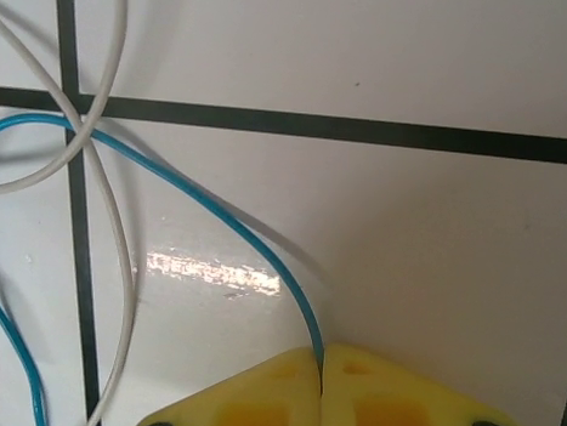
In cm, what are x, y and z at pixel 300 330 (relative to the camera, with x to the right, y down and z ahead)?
(0.3, 2.3, 9.5)

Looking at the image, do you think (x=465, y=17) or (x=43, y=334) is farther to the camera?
(x=43, y=334)

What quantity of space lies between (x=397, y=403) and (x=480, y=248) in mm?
29

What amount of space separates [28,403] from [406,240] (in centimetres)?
10.3

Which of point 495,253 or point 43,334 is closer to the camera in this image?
point 495,253

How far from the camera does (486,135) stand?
75mm

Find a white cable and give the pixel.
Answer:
[126, 263]

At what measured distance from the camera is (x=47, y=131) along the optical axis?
0.324 feet

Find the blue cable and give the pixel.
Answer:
(200, 197)

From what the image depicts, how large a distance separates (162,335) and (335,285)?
1.61 inches

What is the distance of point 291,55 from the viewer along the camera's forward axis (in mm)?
80

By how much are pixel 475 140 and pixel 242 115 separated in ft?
0.132

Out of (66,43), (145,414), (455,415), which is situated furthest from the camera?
(145,414)

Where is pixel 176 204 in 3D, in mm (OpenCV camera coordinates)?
(-21, -2, 95)

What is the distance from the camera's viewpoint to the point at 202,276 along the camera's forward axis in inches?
3.87

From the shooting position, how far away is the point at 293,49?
0.080 m

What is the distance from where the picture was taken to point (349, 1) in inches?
2.96

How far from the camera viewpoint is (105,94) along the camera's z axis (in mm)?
91

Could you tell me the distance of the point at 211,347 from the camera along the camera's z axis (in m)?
0.103
